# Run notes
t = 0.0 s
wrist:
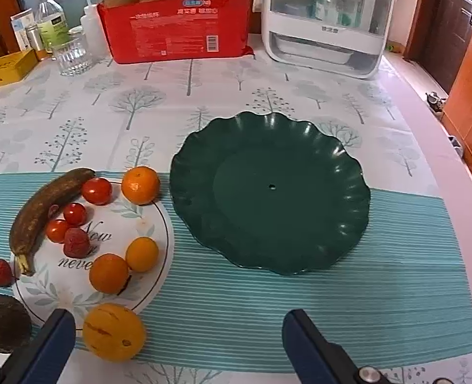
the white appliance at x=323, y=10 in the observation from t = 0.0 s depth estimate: 48.3 cm.
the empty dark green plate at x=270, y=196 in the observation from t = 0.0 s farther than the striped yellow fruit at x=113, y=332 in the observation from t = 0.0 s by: 14.8 cm.
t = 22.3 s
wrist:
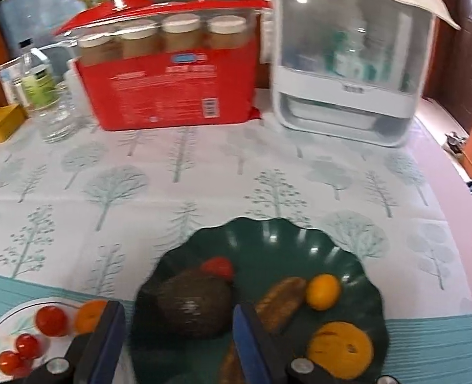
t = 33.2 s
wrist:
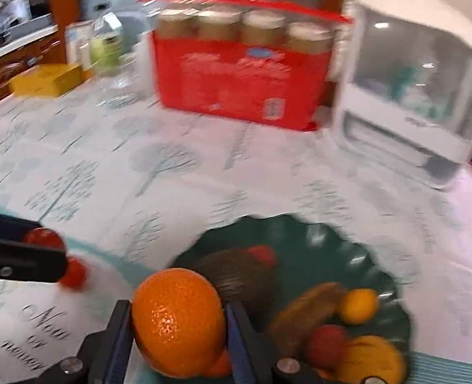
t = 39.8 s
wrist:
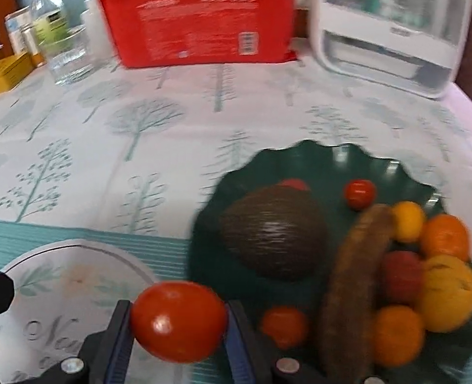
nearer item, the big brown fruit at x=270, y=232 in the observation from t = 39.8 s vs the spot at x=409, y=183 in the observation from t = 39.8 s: The big brown fruit at x=270, y=232 in the observation from t = 39.8 s.
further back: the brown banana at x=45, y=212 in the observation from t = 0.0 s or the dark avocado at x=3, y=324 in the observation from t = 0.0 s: The brown banana.
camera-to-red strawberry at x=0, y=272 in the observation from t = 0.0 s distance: 24.3 cm.
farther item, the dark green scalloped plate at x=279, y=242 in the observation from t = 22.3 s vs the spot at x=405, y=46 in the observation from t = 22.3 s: The spot at x=405, y=46 in the observation from t = 22.3 s.
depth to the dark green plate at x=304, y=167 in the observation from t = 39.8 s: 26.1 cm.
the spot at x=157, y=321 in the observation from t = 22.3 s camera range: 24.6 cm.
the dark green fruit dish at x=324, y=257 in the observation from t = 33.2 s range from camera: 29.3 cm.
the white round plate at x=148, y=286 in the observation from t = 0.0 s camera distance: 27.8 cm.
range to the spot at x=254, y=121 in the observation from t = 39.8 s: 33.5 cm.
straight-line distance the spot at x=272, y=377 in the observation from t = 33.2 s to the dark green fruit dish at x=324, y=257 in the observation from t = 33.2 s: 23.4 cm.
